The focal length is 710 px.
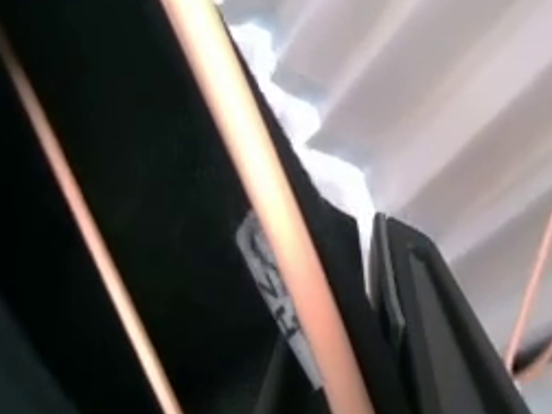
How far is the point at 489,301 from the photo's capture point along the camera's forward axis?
136.6cm

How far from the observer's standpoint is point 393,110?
4.764 feet

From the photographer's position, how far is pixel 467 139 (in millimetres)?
1328

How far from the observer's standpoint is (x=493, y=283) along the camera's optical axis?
1.357 m

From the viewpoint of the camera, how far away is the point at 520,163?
4.157 ft

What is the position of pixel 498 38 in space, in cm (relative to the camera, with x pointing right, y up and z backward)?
(37.8, 28.6, -121.9)

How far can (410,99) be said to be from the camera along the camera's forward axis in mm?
1412

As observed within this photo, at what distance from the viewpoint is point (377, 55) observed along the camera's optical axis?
55.86 inches

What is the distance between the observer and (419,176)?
1.438 meters

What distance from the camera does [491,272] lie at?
1351 millimetres

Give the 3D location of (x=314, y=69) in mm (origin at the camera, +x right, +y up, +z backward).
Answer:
(84, 298, -1575)

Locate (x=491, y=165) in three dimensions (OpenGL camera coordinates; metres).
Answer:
(0.399, 0.077, -1.315)
